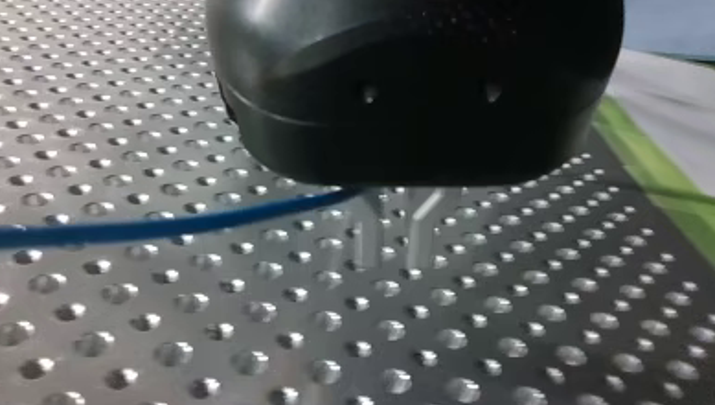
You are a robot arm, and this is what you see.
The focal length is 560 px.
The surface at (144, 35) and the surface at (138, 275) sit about 23 centimetres from each other.
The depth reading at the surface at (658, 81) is 58 centimetres.
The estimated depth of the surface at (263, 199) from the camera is 22 centimetres.
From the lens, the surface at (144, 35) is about 35 centimetres away.
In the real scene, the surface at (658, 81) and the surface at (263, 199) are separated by 51 centimetres, point to point.
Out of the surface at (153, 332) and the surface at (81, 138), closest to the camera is the surface at (153, 332).
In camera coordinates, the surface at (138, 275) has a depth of 17 centimetres.
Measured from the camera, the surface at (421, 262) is 20 centimetres away.
